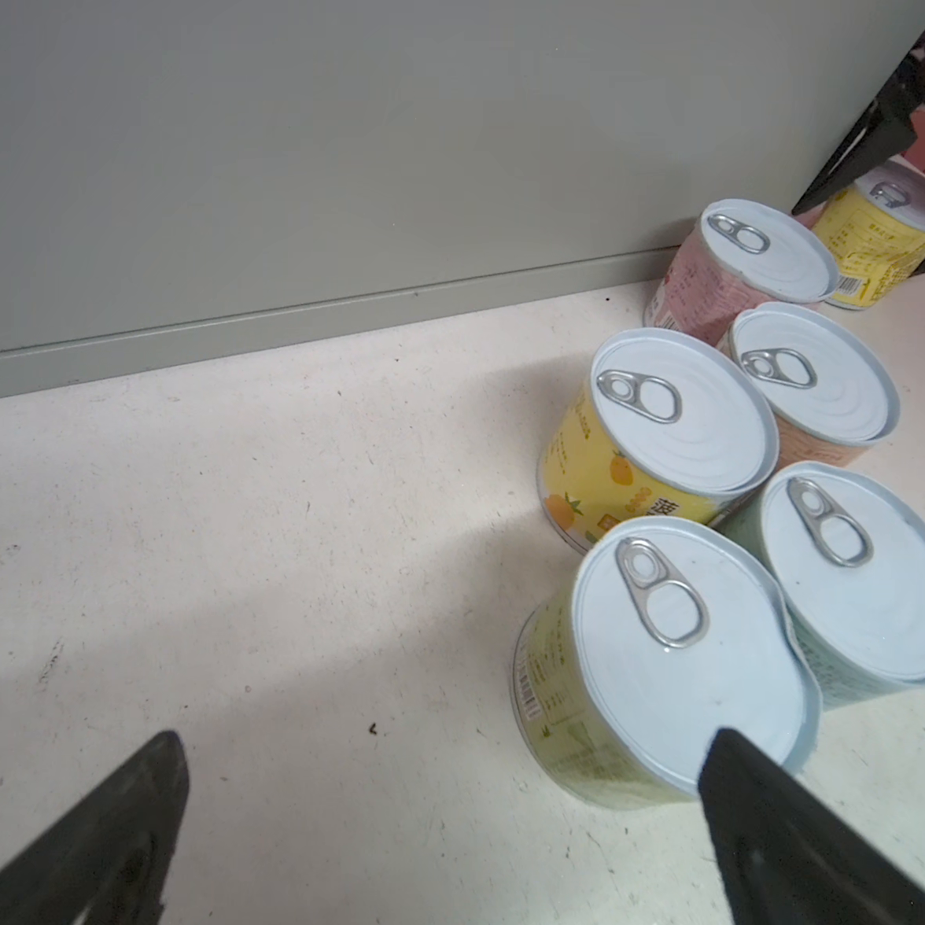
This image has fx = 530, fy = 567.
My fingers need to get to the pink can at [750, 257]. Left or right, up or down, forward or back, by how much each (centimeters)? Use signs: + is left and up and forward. (-15.9, 5.5, 21.9)
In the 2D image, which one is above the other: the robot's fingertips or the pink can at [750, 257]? the pink can at [750, 257]
